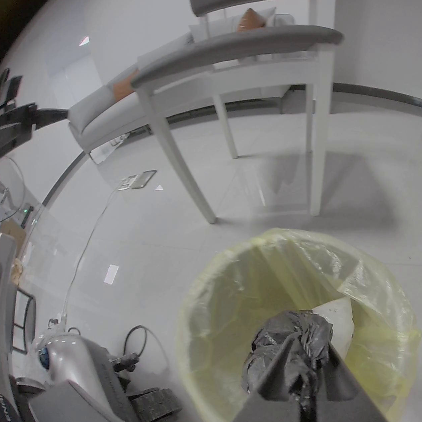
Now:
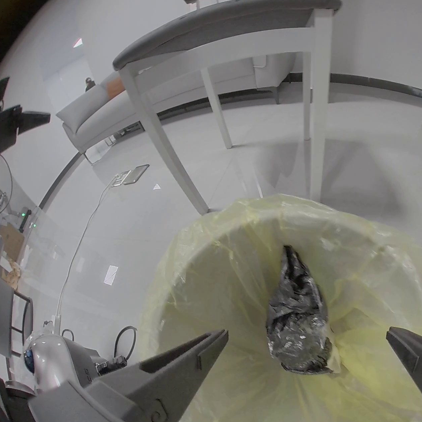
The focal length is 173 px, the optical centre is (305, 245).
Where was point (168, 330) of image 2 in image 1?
[195, 327]
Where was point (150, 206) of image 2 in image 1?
[159, 212]
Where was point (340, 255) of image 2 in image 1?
[331, 269]
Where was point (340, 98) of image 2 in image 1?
[341, 109]
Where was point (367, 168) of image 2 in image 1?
[364, 182]
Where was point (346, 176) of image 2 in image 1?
[345, 189]
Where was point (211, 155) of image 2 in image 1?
[217, 164]
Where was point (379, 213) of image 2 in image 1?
[374, 225]
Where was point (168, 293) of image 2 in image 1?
[195, 297]
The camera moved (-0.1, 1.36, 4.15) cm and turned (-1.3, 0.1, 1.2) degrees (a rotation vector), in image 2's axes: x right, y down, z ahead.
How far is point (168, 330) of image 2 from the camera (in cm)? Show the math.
Same point in image 1: (195, 327)
Lens distortion: too large to triangulate
Depth ≈ 10.9 cm
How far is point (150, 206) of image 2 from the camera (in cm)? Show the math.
Same point in image 1: (159, 212)
Lens distortion: too large to triangulate
Depth ≈ 49.5 cm
